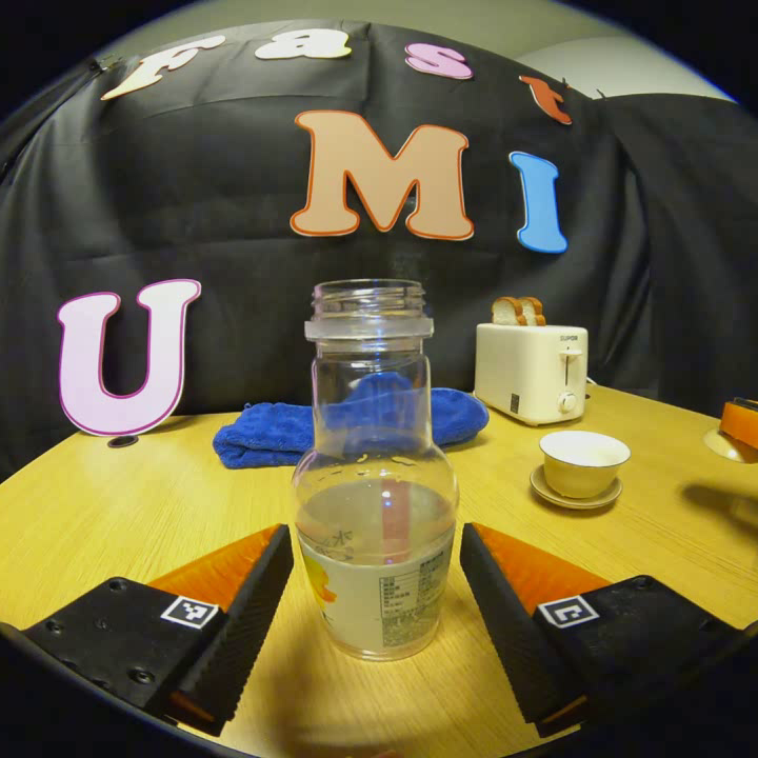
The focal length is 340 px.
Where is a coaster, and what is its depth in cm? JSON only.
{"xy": [582, 503], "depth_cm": 21.9}
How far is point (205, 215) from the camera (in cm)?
47.9
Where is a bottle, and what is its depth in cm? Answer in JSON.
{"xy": [376, 485], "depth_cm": 9.6}
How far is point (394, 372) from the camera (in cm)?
9.7
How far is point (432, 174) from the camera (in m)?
0.56
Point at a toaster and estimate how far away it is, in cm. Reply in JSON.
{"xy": [531, 356], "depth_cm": 46.1}
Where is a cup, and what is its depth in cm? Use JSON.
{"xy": [586, 456], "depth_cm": 25.6}
